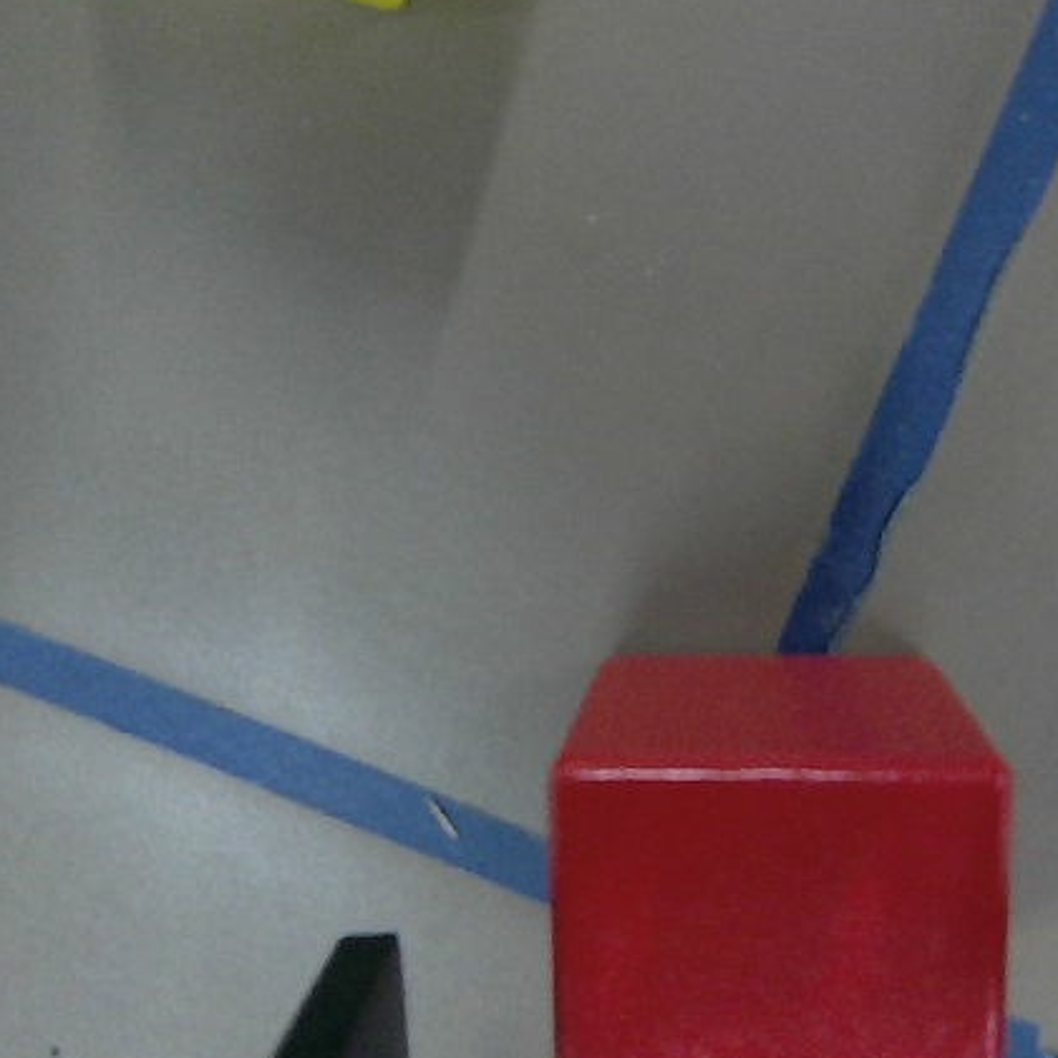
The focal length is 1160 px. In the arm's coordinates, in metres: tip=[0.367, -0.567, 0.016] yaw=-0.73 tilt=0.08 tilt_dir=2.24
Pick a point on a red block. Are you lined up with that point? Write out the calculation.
Red block: at (779, 908)
Going straight down, the gripper lands at: (754, 961)
Gap right in the picture ~ 0.003 m
Gap up in the picture ~ 0.022 m
Picture right, in the arm's axes = (cos(yaw), sin(yaw)) = (cos(-0.73), sin(-0.73)) = (0.745, -0.667)
Picture up, in the arm's axes = (-sin(yaw), cos(yaw)) = (0.667, 0.745)
Move = gap right * picture right + gap up * picture up = 0.003 * (0.745, -0.667) + 0.022 * (0.667, 0.745) = (0.017, 0.014) m
Goal = tip + move = (0.367, -0.567) + (0.017, 0.014) = (0.384, -0.553) m
Distance to move = sqrt(0.017**2 + 0.014**2) = 0.022 m
Lined up (within 0.02 m)? 0.022 >= 0.02, so no
